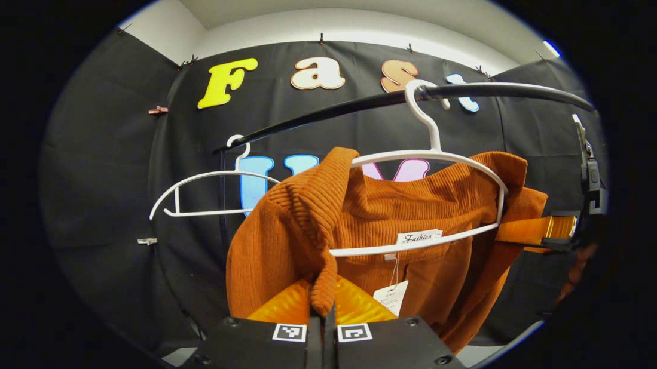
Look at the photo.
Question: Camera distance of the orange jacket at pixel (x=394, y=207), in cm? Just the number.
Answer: 19.3

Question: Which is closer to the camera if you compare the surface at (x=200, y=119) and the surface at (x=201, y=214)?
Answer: surface at (x=201, y=214)

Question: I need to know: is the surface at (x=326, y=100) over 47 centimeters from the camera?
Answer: yes

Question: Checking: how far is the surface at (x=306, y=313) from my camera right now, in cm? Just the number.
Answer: 8.1

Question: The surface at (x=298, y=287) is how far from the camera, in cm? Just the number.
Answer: 11.1

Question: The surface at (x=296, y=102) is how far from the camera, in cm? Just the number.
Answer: 72.7

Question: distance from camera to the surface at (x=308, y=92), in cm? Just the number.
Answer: 72.8

